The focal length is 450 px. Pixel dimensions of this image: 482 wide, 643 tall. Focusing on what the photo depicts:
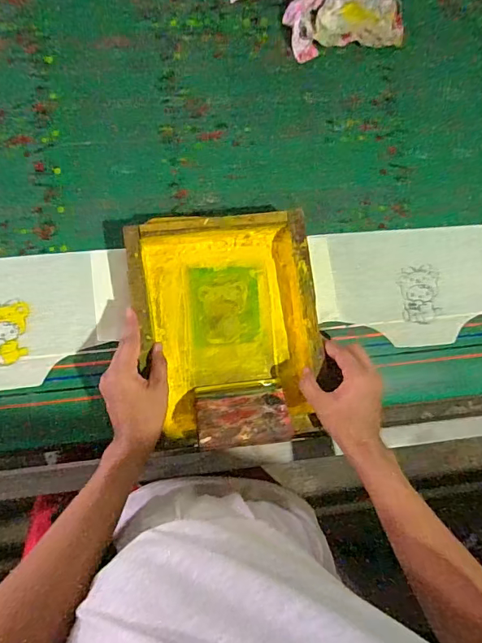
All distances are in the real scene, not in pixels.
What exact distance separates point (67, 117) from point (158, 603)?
25.29 inches

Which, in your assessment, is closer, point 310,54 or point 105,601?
point 105,601

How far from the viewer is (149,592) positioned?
0.353m

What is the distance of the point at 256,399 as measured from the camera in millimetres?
601

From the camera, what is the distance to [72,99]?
673 millimetres

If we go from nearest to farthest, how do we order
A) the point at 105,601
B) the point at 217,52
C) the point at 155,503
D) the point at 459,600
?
1. the point at 105,601
2. the point at 459,600
3. the point at 155,503
4. the point at 217,52

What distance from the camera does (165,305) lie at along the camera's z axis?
63.2 centimetres

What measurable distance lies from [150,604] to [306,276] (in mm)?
420

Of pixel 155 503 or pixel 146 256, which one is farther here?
pixel 146 256

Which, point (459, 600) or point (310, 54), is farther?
point (310, 54)

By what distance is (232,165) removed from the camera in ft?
2.298

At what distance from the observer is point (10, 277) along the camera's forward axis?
0.654m

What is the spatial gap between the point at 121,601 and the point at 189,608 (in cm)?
6.6

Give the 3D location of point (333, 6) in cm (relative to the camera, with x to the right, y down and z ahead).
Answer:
(14.6, -49.8, 73.0)

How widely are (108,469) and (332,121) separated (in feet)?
2.013

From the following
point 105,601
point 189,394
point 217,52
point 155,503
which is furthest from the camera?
point 217,52

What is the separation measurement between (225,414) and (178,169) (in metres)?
0.368

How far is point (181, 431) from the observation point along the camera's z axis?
0.589 m

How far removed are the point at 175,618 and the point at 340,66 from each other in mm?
775

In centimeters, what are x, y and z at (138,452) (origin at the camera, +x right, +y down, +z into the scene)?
(-12.1, 15.5, 52.8)

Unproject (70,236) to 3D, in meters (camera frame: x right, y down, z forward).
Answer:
(-0.250, -0.125, 0.658)

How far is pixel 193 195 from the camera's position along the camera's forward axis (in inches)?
26.75

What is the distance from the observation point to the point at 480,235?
71.2cm
